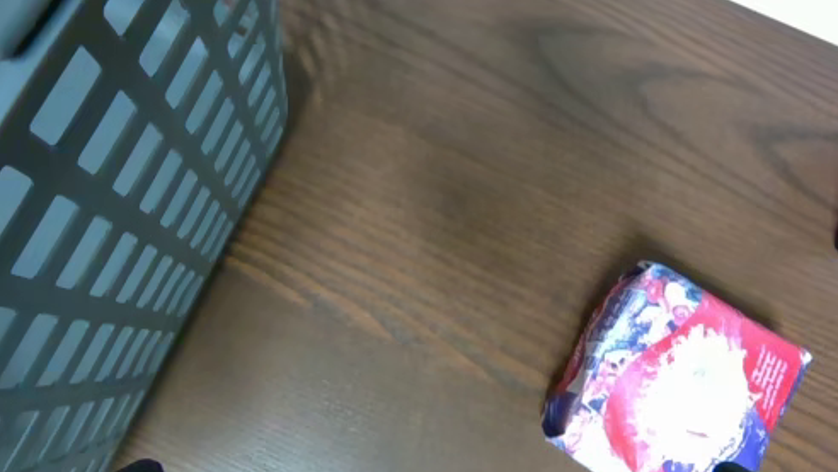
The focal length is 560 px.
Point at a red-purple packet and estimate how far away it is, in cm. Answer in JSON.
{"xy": [665, 406], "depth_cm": 32.1}
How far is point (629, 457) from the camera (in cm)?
32.1
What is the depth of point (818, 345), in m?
0.401
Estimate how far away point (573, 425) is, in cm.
32.2
